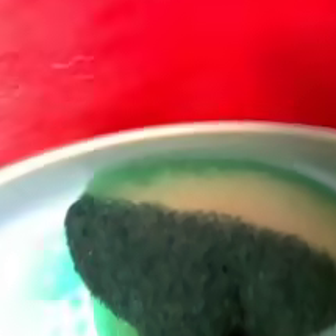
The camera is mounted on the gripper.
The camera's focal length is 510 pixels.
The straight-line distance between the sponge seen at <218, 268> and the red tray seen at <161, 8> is 4.9 centimeters.
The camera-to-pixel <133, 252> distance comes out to 8.1 centimeters.
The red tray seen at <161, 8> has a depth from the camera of 9.6 centimeters.
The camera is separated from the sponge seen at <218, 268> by 8.0 centimeters.
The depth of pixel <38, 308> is 9.1 centimeters.
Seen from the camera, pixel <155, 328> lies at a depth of 8.0 centimeters.
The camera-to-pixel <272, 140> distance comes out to 9.7 centimeters.
